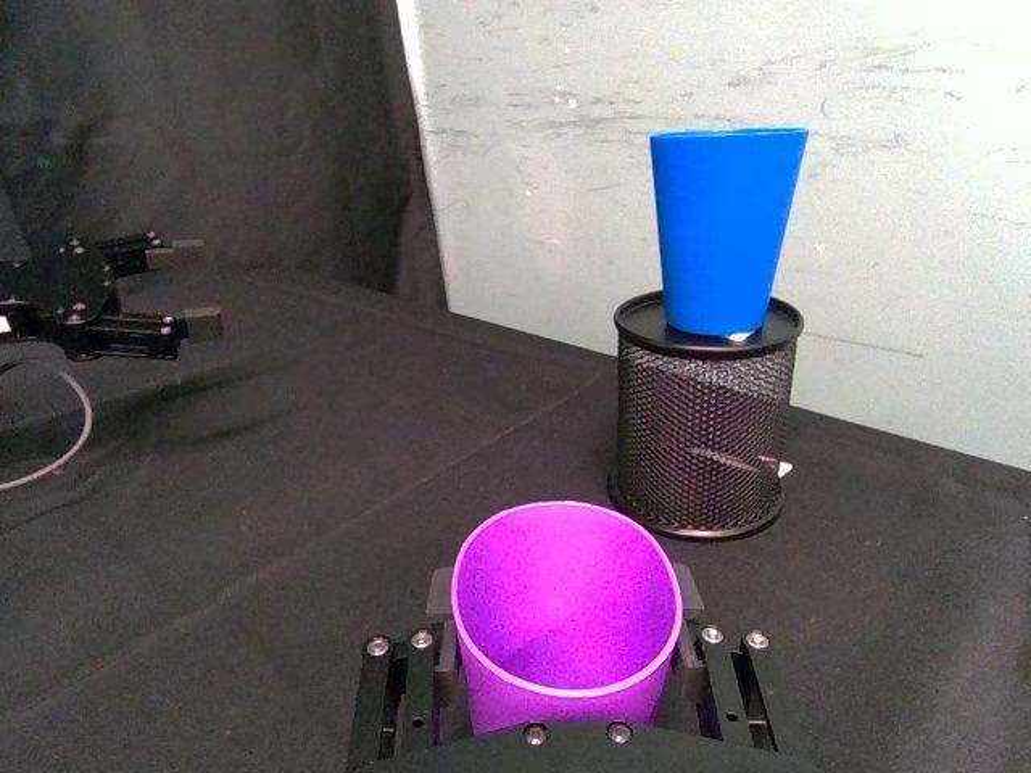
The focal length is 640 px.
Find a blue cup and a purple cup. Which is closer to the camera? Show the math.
Blue cup: pixel (725, 184), depth ~ 24.4 cm
Purple cup: pixel (564, 588), depth ~ 16.8 cm
Comparison: 16.8 < 24.4
Answer: purple cup
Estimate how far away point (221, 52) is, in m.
0.785
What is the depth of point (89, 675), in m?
0.245
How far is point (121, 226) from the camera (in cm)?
77.2
